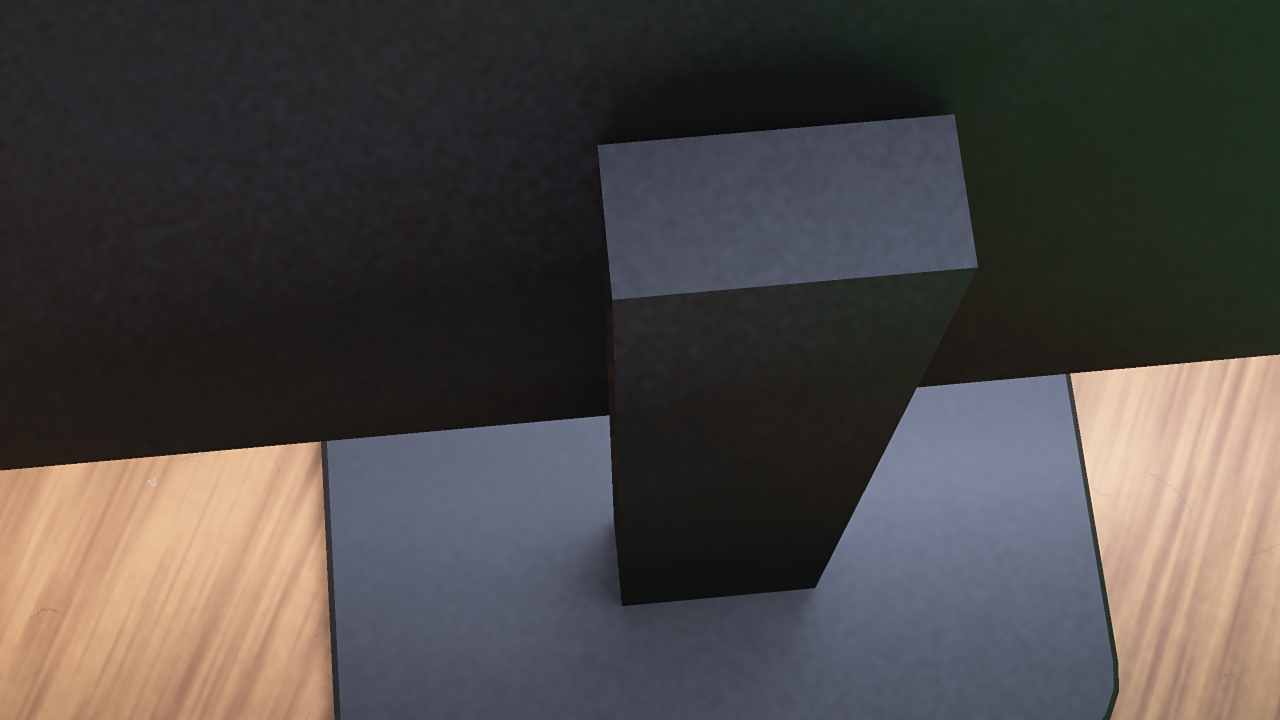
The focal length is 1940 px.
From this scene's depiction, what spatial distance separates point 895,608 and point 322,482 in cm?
17.0

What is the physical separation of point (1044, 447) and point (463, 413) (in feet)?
0.66

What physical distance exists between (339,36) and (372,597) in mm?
313

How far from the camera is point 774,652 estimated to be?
544mm

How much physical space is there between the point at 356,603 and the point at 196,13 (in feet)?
1.05

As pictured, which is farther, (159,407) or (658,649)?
(658,649)

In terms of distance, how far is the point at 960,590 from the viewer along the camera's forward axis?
549 mm

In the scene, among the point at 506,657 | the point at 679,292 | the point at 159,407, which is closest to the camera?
the point at 679,292

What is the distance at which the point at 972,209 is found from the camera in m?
0.34

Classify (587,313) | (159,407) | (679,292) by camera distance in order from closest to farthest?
(679,292) < (587,313) < (159,407)

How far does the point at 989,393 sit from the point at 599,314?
0.712ft

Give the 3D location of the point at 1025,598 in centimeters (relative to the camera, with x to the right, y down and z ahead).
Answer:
(10.9, 6.7, 54.8)

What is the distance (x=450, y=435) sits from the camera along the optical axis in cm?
56.2

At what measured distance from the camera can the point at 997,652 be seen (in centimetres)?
54.4

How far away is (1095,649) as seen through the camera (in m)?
0.54

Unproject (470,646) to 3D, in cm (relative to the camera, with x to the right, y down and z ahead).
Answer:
(-4.8, 8.0, 54.4)

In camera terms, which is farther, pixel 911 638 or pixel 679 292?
pixel 911 638

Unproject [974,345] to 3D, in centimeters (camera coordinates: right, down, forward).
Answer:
(7.3, -0.3, 42.5)

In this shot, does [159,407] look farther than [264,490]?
No

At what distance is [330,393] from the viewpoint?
413 mm

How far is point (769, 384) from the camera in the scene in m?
0.34

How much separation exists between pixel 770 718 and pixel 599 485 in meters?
0.08

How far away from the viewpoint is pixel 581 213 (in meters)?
0.33
